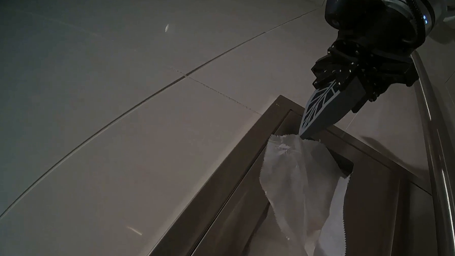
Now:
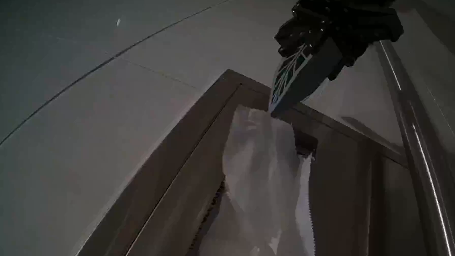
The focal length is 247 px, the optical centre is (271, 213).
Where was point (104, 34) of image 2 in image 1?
[173, 52]
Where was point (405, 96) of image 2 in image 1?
[434, 125]
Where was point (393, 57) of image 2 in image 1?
[427, 86]
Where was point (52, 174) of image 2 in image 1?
[139, 171]
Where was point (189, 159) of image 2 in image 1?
[247, 171]
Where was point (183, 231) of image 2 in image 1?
[241, 228]
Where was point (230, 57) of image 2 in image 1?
[281, 83]
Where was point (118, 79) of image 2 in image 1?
[189, 96]
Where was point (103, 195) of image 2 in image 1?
[180, 193]
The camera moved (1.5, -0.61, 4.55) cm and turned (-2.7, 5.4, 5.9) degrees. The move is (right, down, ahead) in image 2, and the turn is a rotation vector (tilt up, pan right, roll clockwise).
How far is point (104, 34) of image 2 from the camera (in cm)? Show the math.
Same point in image 1: (173, 52)
Lens distortion: too large to triangulate
Estimated depth ~ 26.7 cm
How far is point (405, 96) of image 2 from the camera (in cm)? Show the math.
Same point in image 1: (434, 125)
Lens distortion: too large to triangulate
Estimated depth ~ 32.2 cm
